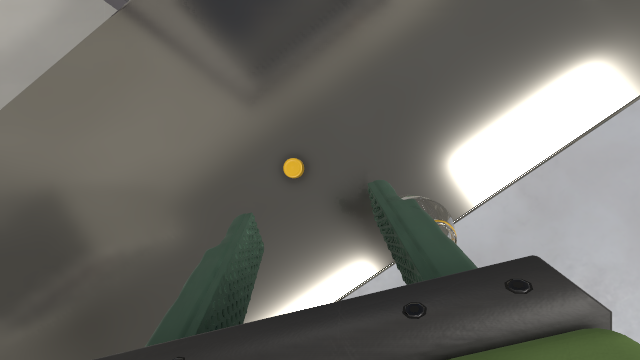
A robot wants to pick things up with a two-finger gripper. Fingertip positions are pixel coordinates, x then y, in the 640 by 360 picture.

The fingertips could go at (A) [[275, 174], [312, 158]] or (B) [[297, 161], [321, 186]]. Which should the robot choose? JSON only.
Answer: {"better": "A", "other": "finger_hits_object"}

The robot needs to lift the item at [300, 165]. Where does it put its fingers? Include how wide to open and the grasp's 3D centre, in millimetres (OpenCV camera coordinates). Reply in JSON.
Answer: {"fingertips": [[290, 184], [298, 152]], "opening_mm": 52, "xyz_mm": [-40, -18, 504]}

